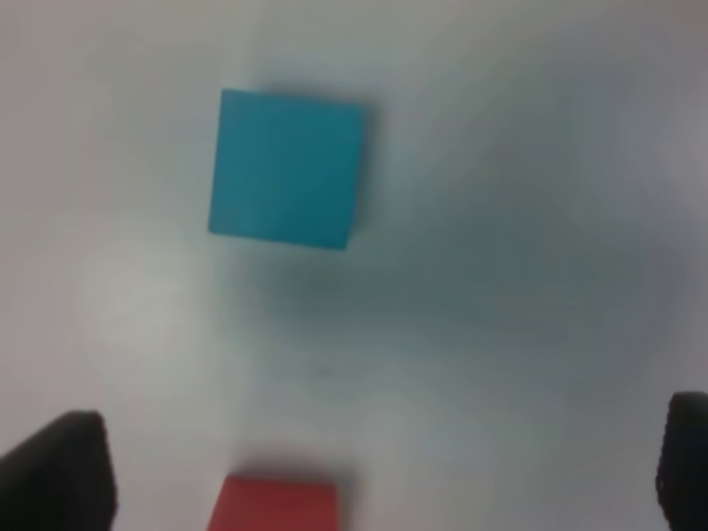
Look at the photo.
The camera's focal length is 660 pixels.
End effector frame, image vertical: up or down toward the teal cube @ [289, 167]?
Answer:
up
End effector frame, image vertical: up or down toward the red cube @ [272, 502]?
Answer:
down
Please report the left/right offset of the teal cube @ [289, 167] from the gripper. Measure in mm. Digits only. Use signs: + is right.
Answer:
-21
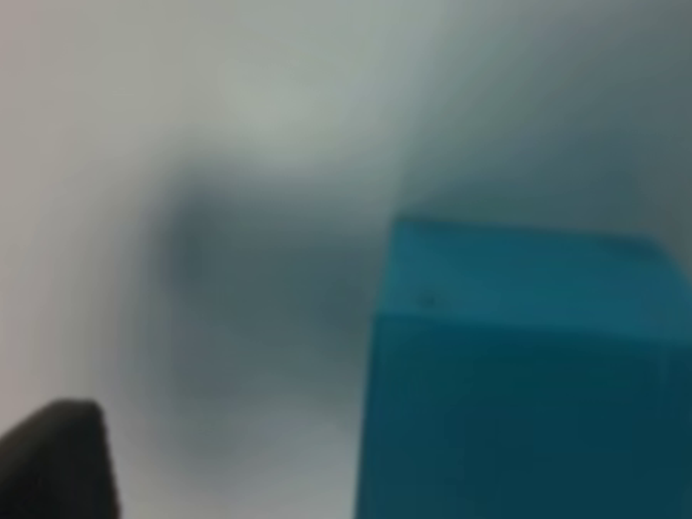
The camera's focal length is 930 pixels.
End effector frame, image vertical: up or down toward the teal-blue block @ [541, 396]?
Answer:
up
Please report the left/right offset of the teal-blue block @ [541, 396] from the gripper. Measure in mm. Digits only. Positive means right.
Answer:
+7
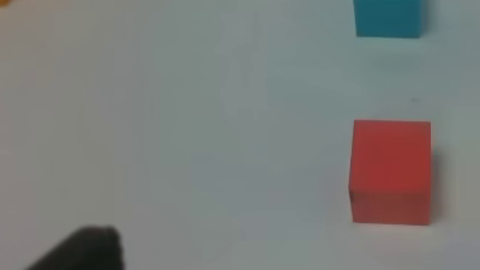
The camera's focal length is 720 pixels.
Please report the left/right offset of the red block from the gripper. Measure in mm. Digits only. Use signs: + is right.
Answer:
+21
